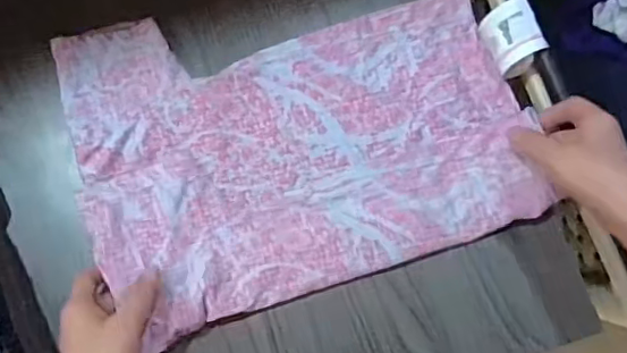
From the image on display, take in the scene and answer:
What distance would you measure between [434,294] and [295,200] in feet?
0.507

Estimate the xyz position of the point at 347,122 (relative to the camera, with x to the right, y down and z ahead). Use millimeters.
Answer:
(33, -53, 627)

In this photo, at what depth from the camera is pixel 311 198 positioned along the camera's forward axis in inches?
23.85

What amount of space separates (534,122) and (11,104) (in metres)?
0.498

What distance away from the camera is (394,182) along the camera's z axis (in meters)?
0.609

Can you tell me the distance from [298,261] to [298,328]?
0.062m

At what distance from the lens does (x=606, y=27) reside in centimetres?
76.7

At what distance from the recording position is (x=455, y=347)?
585 mm

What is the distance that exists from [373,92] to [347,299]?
0.656 feet

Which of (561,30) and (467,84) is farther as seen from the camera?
(561,30)

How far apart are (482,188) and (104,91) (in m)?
0.374

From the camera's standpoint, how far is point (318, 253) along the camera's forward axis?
585 mm

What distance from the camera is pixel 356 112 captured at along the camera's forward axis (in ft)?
2.058

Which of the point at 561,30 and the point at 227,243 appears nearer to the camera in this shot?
the point at 227,243

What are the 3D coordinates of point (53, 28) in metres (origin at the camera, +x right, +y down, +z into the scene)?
(-0.301, -0.171, 0.729)

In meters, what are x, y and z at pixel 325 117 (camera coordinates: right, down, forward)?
(0.012, -0.058, 0.626)

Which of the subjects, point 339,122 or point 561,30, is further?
point 561,30

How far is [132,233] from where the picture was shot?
1.886 ft

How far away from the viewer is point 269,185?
60.9 centimetres

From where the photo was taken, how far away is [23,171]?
0.602 metres

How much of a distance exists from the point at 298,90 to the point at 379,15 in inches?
4.52
